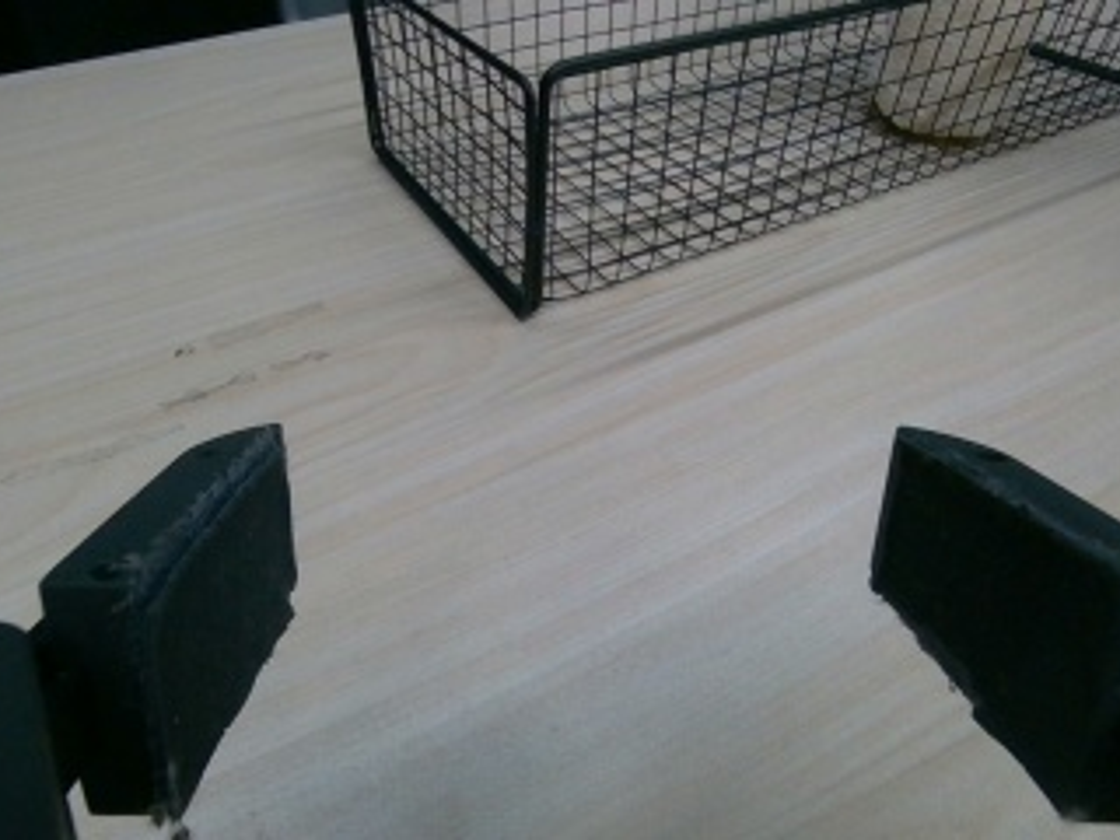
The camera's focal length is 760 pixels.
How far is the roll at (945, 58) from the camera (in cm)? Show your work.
Actual span ≈ 5.4 cm
Edge pixels: (890, 40), (1010, 80)
Span in pixels = sqrt((1010 - 890)^2 + (80 - 40)^2) = 126 px
Depth = focal length * actual span / span in pixels = 760 * 5.4 / 126 = 32.6 cm
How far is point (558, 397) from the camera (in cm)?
23.4
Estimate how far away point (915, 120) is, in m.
0.34
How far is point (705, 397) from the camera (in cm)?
23.2
